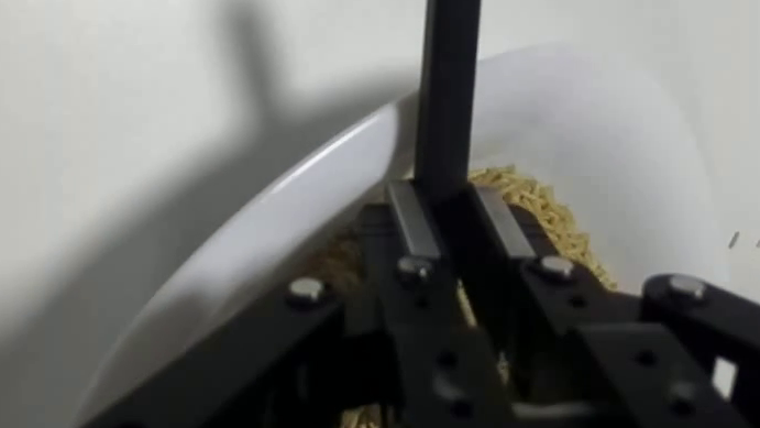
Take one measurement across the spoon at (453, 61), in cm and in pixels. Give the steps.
Actual size ≈ 1.1 cm
Opposite edges: (423, 59), (476, 63)
Apparent size = √((476 - 423)² + (63 - 59)²) = 53 px
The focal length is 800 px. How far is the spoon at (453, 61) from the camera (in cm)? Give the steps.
Distance from the camera = focal length × actual size / apparent size = 800 × 1.1 / 53 = 16.6 cm
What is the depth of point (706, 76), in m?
0.29
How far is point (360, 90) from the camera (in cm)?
21.1
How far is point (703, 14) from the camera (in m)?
0.29
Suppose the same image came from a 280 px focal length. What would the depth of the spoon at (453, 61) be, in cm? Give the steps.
Distance from the camera = focal length × actual size / apparent size = 280 × 1.1 / 53 = 5.8 cm
